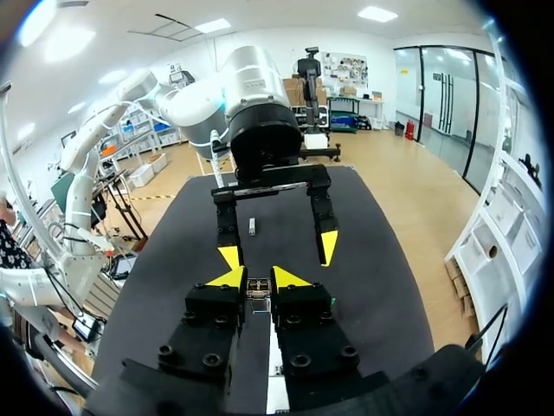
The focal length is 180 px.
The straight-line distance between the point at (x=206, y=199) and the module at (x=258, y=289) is 1.7 ft.
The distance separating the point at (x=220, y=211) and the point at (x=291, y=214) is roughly 1.0 ft.
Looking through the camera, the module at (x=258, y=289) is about 0.3 ft away.
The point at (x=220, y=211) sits 0.6 ft from the camera.
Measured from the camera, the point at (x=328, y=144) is 8.4 ft away.
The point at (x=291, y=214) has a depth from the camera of 1.6 ft.
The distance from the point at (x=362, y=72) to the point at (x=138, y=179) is 16.1 ft.
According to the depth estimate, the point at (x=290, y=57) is 9.0 ft from the camera.
